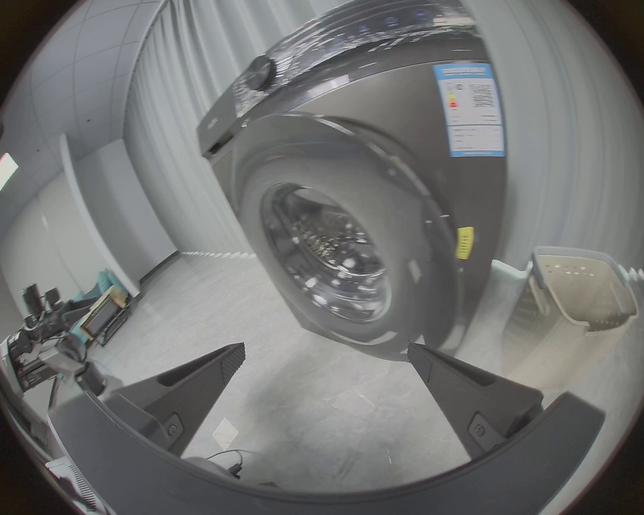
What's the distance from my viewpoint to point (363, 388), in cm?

48.3 cm or so.

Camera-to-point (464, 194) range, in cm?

That's 17.5 cm.

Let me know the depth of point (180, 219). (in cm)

That's 200.8 cm.

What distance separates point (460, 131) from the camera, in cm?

Approximately 13.5 cm.

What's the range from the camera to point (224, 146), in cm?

Approximately 31.6 cm.

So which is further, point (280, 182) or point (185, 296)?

I think point (185, 296).

